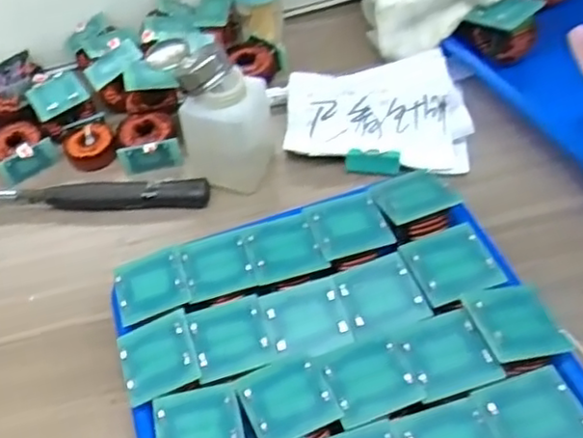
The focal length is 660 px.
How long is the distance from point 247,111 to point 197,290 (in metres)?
0.144

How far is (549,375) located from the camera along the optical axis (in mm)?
371

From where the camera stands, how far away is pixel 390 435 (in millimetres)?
354

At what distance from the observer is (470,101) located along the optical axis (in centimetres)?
58.8

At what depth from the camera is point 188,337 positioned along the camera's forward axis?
38.7 centimetres

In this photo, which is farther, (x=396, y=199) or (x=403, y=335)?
(x=396, y=199)

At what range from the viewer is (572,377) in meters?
0.390

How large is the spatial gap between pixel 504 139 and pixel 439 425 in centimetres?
28.5

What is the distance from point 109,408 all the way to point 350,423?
6.31 inches

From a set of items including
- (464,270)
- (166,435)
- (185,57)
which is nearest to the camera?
(166,435)

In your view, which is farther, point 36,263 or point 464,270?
point 36,263

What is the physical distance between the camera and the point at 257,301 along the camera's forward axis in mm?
404

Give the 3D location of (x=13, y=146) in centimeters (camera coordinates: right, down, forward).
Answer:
(-24.6, -6.4, 55.0)

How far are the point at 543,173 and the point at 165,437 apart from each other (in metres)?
0.350

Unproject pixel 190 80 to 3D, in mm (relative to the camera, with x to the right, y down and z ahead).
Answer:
(-74, -100, 465)

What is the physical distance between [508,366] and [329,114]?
0.262 m

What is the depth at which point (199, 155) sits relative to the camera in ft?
1.667

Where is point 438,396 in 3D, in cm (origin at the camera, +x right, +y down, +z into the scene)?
(7.7, 9.4, 37.1)

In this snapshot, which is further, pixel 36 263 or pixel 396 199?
pixel 36 263

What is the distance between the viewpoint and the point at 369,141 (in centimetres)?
55.3

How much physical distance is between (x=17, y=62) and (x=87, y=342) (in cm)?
30.3

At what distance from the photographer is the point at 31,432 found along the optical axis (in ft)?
1.360

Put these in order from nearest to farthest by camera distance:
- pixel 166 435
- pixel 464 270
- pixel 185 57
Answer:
pixel 166 435
pixel 464 270
pixel 185 57
